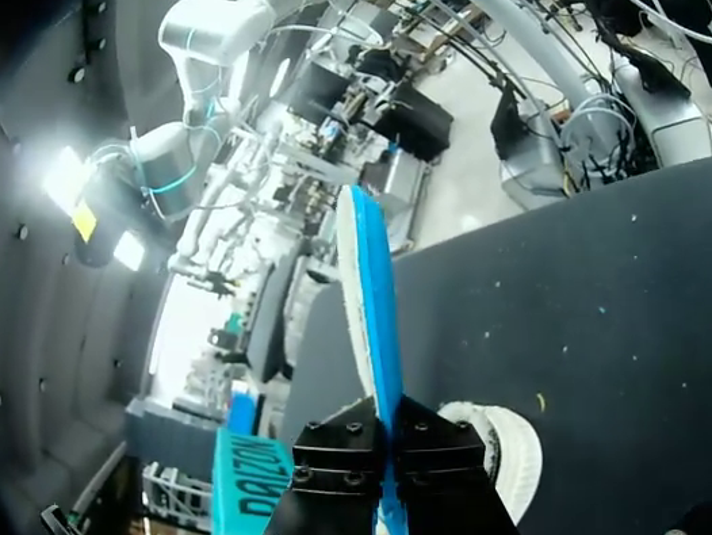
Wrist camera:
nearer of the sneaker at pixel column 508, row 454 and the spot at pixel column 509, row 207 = The sneaker at pixel column 508, row 454.
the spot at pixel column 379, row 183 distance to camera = 1.92 metres.
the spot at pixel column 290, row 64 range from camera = 4.53 metres.
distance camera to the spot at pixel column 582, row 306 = 0.14 metres.
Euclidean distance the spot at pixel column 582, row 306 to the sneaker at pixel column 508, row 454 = 0.10 metres.
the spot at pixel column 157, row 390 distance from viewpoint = 3.96 metres.
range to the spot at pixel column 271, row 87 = 4.70 metres.
